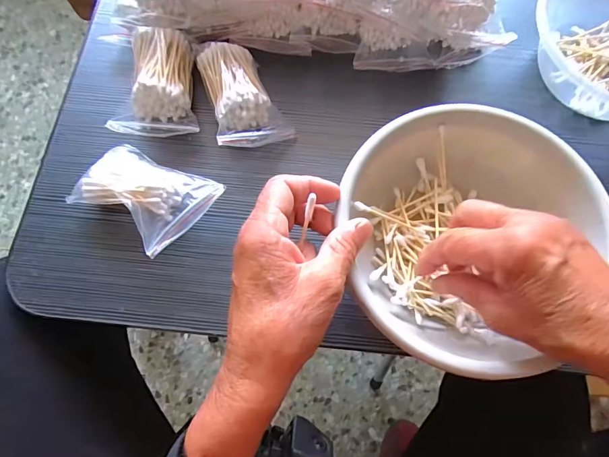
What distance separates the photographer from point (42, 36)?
1.00 metres

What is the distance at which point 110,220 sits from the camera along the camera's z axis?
13.10 inches

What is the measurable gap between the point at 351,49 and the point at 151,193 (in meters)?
0.23

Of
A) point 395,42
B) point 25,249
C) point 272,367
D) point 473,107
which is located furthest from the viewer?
point 395,42

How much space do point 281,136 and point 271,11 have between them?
0.415ft

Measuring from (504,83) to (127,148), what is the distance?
0.37 meters

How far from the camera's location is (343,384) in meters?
0.76

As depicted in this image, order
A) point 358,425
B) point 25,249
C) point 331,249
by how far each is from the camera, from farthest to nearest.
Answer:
point 358,425, point 25,249, point 331,249

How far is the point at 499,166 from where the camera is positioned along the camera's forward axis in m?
0.32

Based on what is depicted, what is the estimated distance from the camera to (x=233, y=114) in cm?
34.3

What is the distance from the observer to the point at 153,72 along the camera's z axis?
339 millimetres

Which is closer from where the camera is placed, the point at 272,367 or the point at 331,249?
the point at 272,367

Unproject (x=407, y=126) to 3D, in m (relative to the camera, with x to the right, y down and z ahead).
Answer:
(0.079, -0.079, 0.301)

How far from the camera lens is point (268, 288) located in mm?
214

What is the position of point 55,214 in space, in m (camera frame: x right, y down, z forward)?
(-0.214, -0.012, 0.336)

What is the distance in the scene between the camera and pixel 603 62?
37.2 centimetres

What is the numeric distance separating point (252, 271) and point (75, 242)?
0.20 m

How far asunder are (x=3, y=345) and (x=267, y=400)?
24.7 cm

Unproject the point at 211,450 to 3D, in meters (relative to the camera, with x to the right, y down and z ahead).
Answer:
(-0.048, 0.115, 0.202)

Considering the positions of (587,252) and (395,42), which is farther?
(395,42)

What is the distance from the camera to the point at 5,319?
314 mm

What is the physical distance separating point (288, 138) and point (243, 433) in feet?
0.80

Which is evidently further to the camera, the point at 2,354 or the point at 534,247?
the point at 2,354
